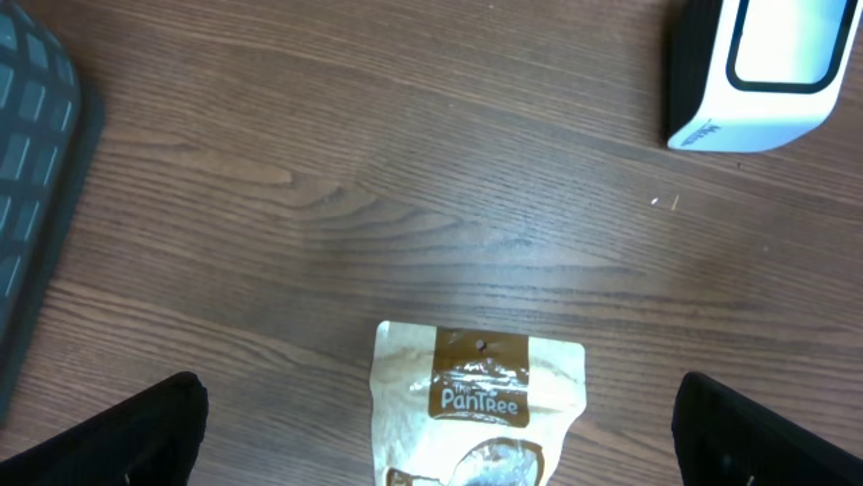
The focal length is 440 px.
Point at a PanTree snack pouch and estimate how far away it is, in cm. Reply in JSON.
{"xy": [480, 396], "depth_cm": 31.0}
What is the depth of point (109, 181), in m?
0.33
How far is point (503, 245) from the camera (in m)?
0.34
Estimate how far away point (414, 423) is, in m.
0.30
